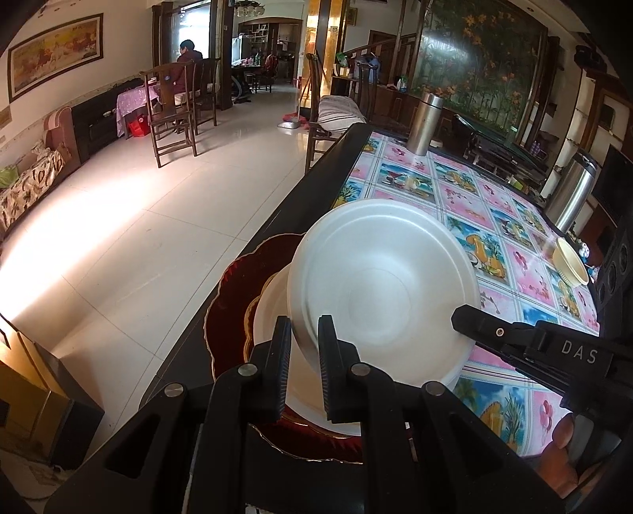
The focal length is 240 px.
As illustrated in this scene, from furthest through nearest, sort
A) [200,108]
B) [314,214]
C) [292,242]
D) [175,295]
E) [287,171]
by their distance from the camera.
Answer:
[200,108], [287,171], [175,295], [314,214], [292,242]

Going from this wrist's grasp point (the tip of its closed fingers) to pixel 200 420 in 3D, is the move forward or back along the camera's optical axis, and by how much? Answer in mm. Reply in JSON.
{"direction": "back", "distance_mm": 68}

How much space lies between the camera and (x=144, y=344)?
34.55 inches

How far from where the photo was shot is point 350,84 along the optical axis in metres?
2.593

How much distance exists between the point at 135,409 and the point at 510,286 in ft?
4.055

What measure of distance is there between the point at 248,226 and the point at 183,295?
0.575m

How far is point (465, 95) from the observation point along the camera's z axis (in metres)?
2.148

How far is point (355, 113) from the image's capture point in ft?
4.658

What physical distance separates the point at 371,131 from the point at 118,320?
1.355 m

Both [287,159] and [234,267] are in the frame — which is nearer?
[234,267]

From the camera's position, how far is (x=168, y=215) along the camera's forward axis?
1450 millimetres

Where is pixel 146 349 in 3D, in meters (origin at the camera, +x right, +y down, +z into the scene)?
(-0.698, 0.401, 0.863)

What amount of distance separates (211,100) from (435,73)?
9.850ft

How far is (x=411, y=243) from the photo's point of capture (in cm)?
16.5

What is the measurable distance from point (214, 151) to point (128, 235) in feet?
4.235

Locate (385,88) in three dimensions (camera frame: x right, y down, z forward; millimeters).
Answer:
(995, -2088, 2335)

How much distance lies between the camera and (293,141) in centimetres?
243.0

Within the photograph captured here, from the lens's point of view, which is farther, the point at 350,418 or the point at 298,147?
the point at 298,147

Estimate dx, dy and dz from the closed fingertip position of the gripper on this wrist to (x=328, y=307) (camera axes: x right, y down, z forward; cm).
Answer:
(1.5, -0.4, 2.1)

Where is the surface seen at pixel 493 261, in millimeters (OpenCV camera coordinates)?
(318, 3, 319)

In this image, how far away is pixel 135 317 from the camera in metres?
0.953

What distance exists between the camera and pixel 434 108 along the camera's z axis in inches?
19.03

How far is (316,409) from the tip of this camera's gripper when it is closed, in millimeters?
49

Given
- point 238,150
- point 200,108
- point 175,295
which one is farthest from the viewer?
point 200,108

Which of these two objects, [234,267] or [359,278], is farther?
[234,267]

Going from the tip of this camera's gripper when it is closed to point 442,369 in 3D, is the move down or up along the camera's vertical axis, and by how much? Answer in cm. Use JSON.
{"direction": "down", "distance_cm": 3.4}

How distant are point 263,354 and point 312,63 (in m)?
1.853
